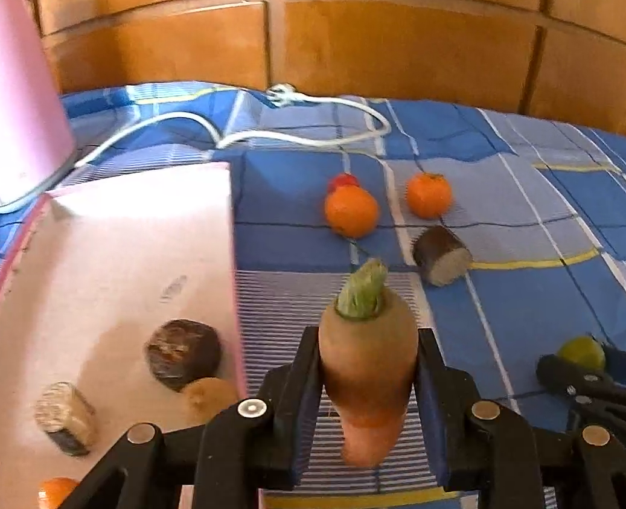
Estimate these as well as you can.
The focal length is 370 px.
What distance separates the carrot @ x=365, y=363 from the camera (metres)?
0.096
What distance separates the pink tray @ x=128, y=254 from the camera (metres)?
0.255
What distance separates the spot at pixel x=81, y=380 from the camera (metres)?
0.178
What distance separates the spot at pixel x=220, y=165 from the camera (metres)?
0.291
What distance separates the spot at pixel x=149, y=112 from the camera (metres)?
0.449
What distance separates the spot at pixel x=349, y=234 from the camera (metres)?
0.266
